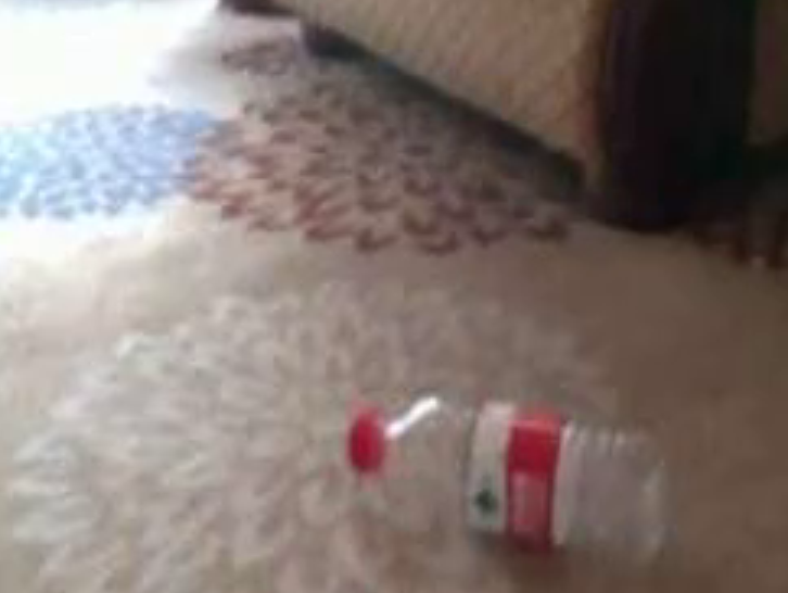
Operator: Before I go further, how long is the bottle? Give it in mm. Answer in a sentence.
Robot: The longest visible dimension of the bottle is 214 mm.
